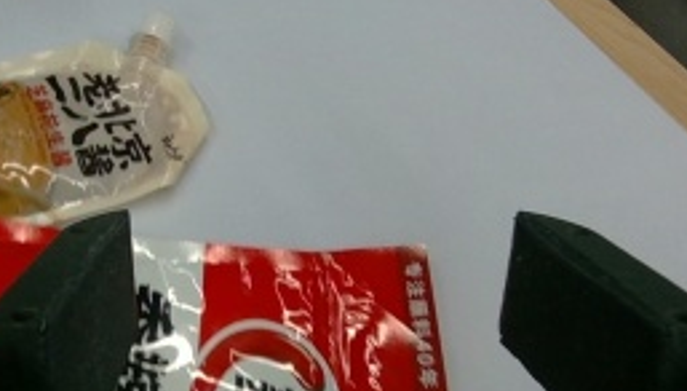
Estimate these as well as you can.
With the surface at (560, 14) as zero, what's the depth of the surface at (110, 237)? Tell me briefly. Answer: -34.0 cm.
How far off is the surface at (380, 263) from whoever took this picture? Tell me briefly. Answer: Roughly 26.6 cm.
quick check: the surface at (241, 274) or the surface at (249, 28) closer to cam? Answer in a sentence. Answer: The surface at (241, 274) is closer to the camera.
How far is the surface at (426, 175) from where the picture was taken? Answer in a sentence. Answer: The surface at (426, 175) sits about 31.9 cm away.
